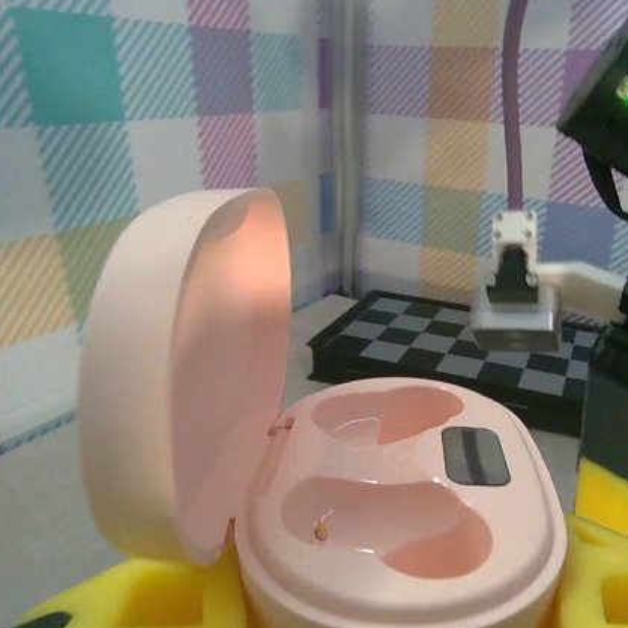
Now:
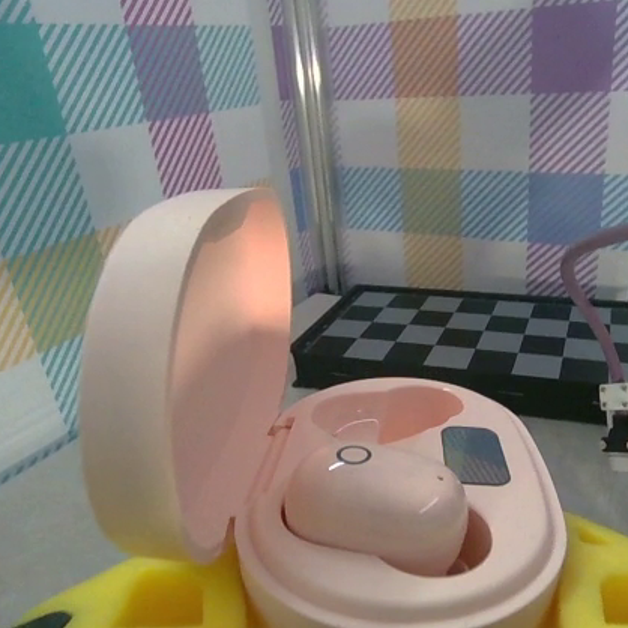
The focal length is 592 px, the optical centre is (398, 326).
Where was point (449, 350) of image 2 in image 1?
[460, 360]
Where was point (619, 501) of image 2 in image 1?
hidden
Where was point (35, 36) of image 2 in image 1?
[109, 28]
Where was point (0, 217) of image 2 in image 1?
[58, 191]
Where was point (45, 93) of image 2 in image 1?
[111, 81]
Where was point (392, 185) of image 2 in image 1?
[416, 199]
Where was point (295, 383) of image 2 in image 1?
[310, 377]
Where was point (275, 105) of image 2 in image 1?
[314, 112]
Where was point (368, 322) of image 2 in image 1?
[384, 326]
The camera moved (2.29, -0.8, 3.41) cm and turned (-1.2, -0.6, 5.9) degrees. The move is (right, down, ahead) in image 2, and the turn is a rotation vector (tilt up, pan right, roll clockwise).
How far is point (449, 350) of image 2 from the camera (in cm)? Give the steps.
In image 1: (460, 360)
Lens distortion: small
Corrected for the turn = (460, 360) rotated by (1.2, 0.6, -5.9) degrees = (469, 341)
Parallax in x = 469 - 449 = 20 px
Pixels from centre = 469 - 398 = 71 px
Depth = (focal length * move right - pixels from centre * move ahead) / parallax = (592 * 2.29 - 71 * 3.41) / 20 = (1355.68 - 242.11) / 20 = 1113.57 / 20 = 55.7 cm
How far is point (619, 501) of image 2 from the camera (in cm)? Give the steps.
In image 1: hidden, so can't triangulate
Depth: about 41.8 cm
